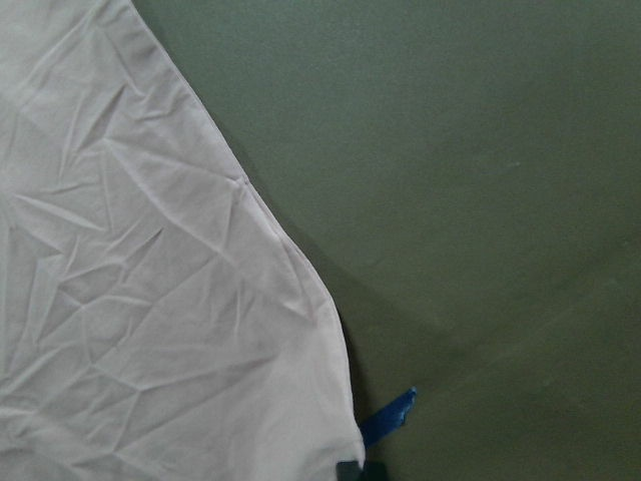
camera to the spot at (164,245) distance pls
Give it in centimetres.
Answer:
22.0 cm
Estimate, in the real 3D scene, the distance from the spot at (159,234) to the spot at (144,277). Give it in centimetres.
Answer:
2.1 cm
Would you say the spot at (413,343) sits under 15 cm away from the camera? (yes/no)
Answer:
No
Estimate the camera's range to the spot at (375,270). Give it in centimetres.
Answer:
20.3 cm
